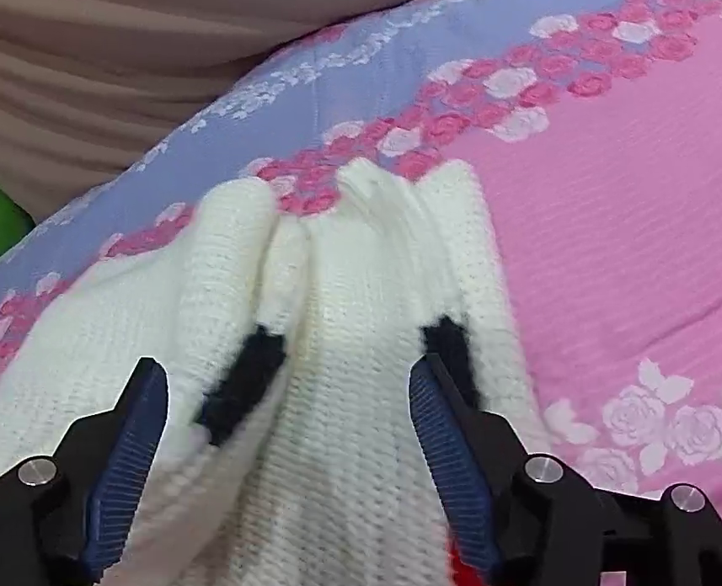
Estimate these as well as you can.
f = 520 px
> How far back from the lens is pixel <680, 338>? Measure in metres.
0.166 metres
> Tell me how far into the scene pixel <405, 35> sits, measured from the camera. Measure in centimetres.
46.5 centimetres
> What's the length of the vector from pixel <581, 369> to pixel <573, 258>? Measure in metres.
0.057 metres
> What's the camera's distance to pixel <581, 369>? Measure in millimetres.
183 millimetres
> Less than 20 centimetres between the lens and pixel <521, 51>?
Nope
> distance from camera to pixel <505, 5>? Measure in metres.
0.405 metres
